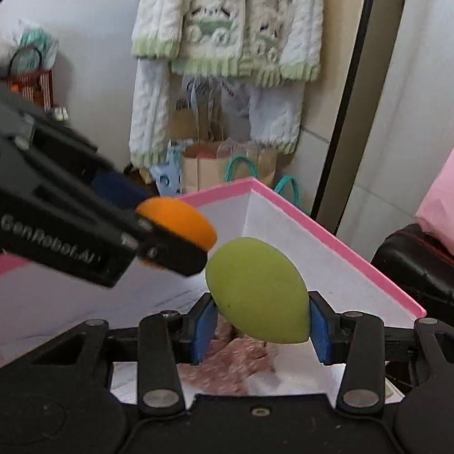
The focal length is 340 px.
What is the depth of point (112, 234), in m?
0.11
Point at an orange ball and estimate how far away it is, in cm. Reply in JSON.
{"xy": [175, 215], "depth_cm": 17.7}
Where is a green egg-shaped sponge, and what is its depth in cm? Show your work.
Pixel: (258, 288)
Endpoints: (233, 324), (293, 264)
Apparent size = sqrt((293 - 233)^2 + (324 - 264)^2) = 85 px
True size ≈ 3.4 cm
Distance = focal length * true size / apparent size = 340 * 3.4 / 85 = 13.6 cm
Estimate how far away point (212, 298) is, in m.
0.13
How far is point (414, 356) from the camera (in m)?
0.08
